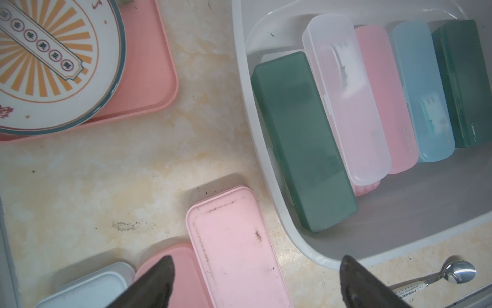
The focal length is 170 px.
Question: Exercise: find the lateral displacement from the fingertips to the dark green case near 282,80.
Answer: Roughly 37 millimeters right.

Question: Tell me which is closer to the gripper: the pink tray near 146,92 or the light pink case near 373,37.
Answer: The pink tray is nearest.

Question: Along the direction of approach, how far does the dark green case near 282,80 lie ahead of the tips?
Answer: The dark green case near 282,80: 157 millimeters.

Question: Find the gripper-frame vertical offset from the pointing axis to the dark green case near 282,80.
Answer: 76 millimeters up.

